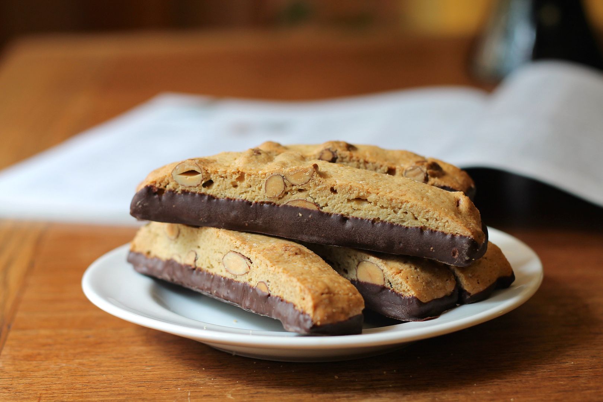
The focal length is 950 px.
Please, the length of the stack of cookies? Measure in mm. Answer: 135 mm
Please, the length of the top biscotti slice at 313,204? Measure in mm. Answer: 125 mm
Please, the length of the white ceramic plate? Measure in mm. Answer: 156 mm
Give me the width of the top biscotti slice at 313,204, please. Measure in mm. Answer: 29 mm
